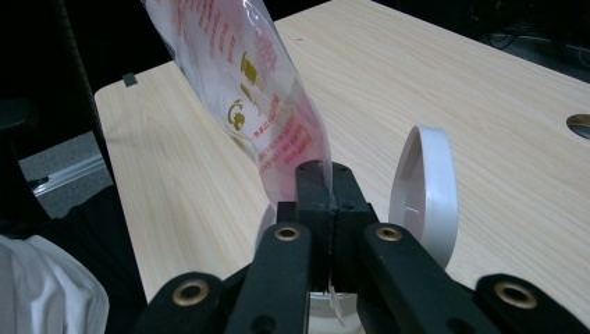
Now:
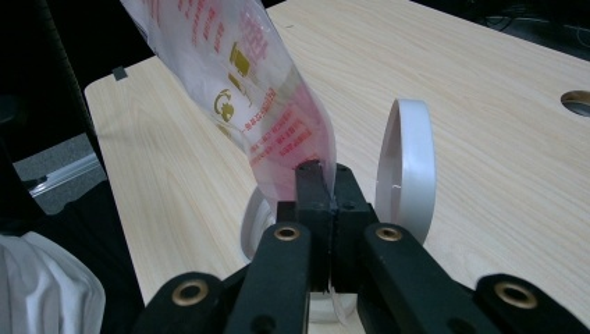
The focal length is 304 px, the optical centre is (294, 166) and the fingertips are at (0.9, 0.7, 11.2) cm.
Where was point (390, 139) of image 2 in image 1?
[406, 162]
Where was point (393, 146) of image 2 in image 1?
[408, 169]
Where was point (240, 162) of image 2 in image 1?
[248, 173]
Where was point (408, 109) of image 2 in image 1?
[429, 136]
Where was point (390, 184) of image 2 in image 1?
[403, 205]
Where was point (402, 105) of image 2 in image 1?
[423, 132]
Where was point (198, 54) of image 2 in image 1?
[215, 67]
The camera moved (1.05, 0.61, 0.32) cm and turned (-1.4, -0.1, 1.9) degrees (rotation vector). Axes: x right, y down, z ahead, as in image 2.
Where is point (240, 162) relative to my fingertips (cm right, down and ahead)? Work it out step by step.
Match in image 1: (248, 173)
Lens distortion: small
Corrected for the turn = (248, 173) rotated by (1.4, 0.1, -1.9) degrees = (249, 167)
Shift in x = 249 - 240 = 9 px, too small to triangulate
Depth by eye: about 36.8 cm
Right of the camera = (x - centre x) * depth / focal length = (240 - 294) * 36.8 / 304 = -6.5 cm
Down from the camera = (y - centre y) * depth / focal length = (162 - 166) * 36.8 / 304 = -0.5 cm
From the fingertips = (right, down, depth) - fingertips = (-6.5, -0.5, 36.8) - (0.9, 0.7, 11.2) = (-7.4, -1.2, 25.6) cm
Would the fingertips close on that exact spot? no
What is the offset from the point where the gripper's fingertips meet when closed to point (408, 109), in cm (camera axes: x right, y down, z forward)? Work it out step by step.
Match in image 1: (429, 136)
Lens distortion: small
Corrected for the turn = (429, 136) rotated by (1.4, 0.1, -1.9) degrees = (429, 124)
Shift in x = 429 - 408 = 21 px
Pixels from centre = 429 - 294 = 135 px
Depth = (focal length * move right - pixels from centre * move ahead) / shift = (304 * 1.05 - 135 * 0.32) / 21 = (319.2 - 43.2) / 21 = 276 / 21 = 13.1 cm
Right of the camera = (x - centre x) * depth / focal length = (408 - 294) * 13.1 / 304 = 4.9 cm
Down from the camera = (y - centre y) * depth / focal length = (109 - 166) * 13.1 / 304 = -2.5 cm
From the fingertips = (right, down, depth) - fingertips = (4.9, -2.5, 13.1) - (0.9, 0.7, 11.2) = (4.0, -3.2, 1.9) cm
Would the fingertips close on that exact spot? no
